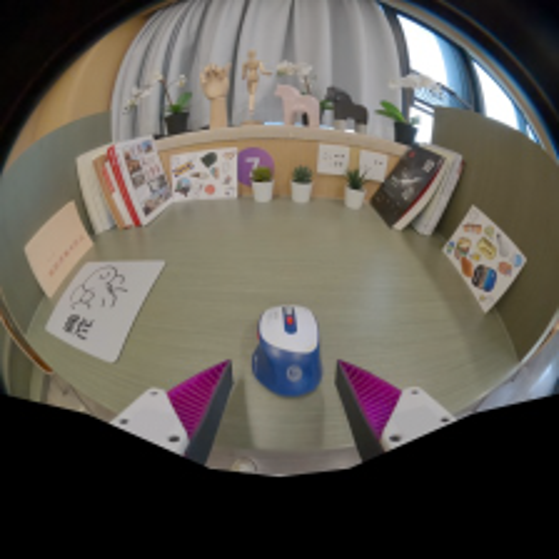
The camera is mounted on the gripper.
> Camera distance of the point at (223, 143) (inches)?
Estimated at 19.9 inches.
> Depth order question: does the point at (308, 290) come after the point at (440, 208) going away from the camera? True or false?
false
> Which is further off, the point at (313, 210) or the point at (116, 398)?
My answer is the point at (313, 210).
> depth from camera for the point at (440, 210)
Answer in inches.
Around 16.6 inches.
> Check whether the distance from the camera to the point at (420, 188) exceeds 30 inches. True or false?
false
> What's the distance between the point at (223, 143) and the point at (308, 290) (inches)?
I'd say 18.8 inches.
